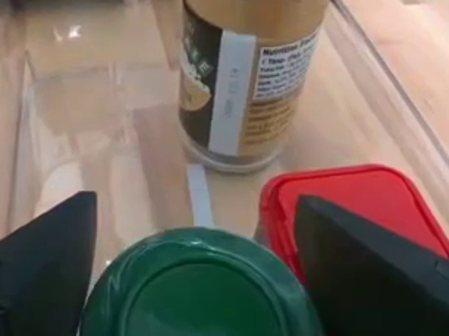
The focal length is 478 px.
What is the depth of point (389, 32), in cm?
32.9
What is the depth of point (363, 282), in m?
0.08
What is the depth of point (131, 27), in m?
0.34
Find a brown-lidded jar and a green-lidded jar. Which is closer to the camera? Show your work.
Brown-lidded jar: pixel (255, 38), depth ≈ 17.9 cm
Green-lidded jar: pixel (193, 308), depth ≈ 8.8 cm
Comparison: 8.8 < 17.9
Answer: green-lidded jar
